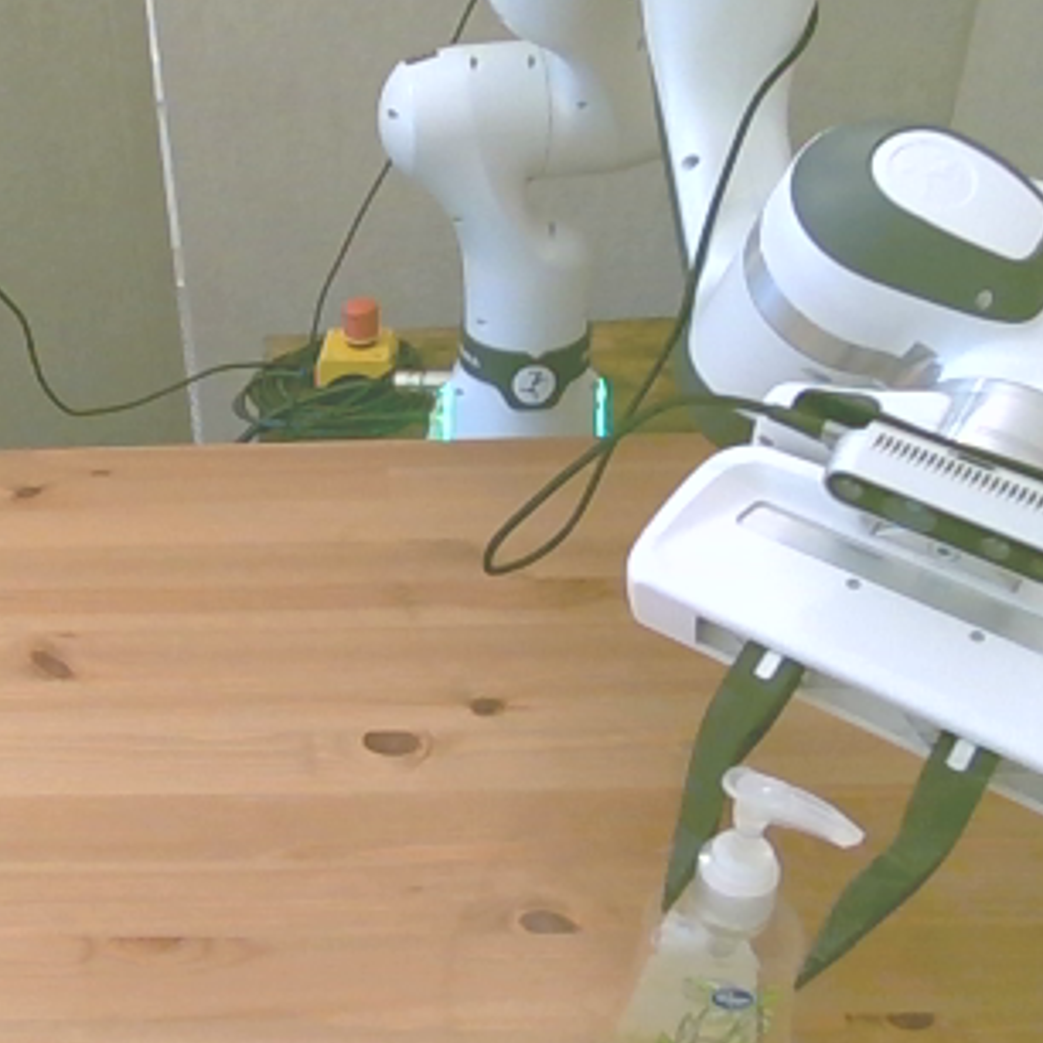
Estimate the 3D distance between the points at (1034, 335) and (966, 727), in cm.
15.5
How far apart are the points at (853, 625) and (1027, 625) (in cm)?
5.7
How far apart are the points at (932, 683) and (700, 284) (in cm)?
25.4
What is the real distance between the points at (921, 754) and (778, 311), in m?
0.188
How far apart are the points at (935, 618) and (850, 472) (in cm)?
6.5
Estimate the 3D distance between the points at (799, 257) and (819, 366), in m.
0.052
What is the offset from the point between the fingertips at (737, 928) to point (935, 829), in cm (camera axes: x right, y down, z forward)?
6.3, -3.4, -0.6
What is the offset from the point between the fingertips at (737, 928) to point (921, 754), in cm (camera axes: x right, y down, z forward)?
6.5, -5.6, 0.9
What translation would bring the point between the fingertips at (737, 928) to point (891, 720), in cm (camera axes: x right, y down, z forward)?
6.8, -6.3, 4.1
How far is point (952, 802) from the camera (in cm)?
44.0
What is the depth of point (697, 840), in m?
0.451
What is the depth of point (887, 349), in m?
0.525
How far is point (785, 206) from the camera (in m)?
0.520
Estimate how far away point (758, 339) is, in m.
0.558
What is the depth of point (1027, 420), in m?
0.478
